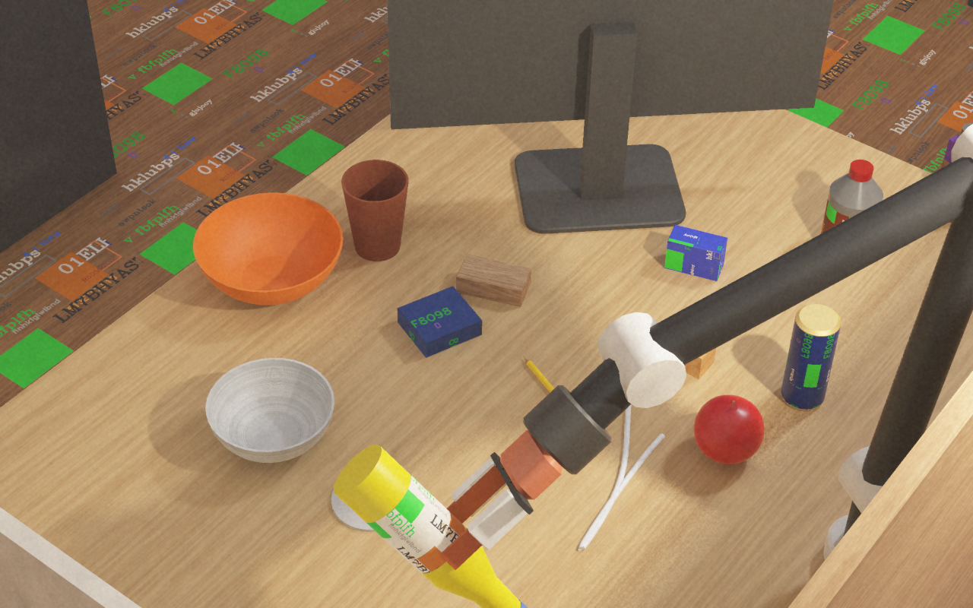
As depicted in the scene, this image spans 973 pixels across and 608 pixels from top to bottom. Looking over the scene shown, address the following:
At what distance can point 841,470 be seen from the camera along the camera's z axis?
6.017 feet

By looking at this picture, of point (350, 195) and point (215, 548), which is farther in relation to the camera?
point (350, 195)

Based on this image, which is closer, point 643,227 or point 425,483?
point 425,483

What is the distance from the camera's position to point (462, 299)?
85.31 inches

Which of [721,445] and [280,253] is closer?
[721,445]

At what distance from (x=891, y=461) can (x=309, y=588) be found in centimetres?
63.6

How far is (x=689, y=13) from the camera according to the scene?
2.171 meters

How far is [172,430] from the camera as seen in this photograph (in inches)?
80.17

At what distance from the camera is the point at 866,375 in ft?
6.949

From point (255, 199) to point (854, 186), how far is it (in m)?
0.774

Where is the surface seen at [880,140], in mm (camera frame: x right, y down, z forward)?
(833, -345, 3632)

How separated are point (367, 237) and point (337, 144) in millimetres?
1406

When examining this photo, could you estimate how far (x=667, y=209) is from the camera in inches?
91.49

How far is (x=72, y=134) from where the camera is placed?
3352 millimetres

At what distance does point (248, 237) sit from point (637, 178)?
54.0cm

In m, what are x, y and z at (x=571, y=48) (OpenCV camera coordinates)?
(0.108, -0.326, 2.190)

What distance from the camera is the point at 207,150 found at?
357.6cm

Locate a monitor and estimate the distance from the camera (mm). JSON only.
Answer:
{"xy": [599, 86], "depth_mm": 2203}
